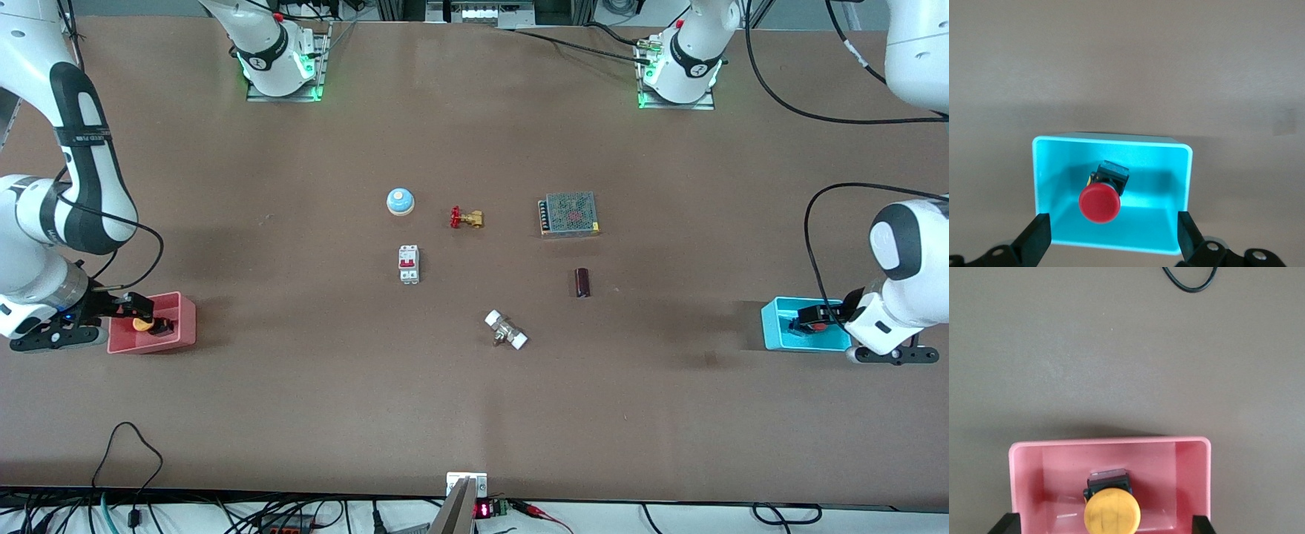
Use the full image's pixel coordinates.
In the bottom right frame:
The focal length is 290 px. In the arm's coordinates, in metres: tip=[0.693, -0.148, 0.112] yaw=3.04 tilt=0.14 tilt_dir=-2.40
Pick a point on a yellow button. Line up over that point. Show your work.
Yellow button: at (1111, 516)
Going straight down, the gripper lands at: (1106, 502)
Error right in the image ~ 0.003 m
Error up in the image ~ -0.009 m
Image right, in the arm's axes = (cos(yaw), sin(yaw)) = (cos(3.04), sin(3.04)) = (-0.995, 0.101)
Image up, in the arm's axes = (-sin(yaw), cos(yaw)) = (-0.101, -0.995)
Move = error right * image right + error up * image up = 0.003 * (-0.995, 0.101) + (-0.009) * (-0.101, -0.995) = (-0.002, 0.009) m
Target = tip + move = (0.693, -0.148) + (-0.002, 0.009) = (0.691, -0.139) m
Length of the move = sqrt((-0.002)**2 + 0.009**2) = 0.009 m
Lined up before the move (within 0.02 m)? 0.009 < 0.02, so yes
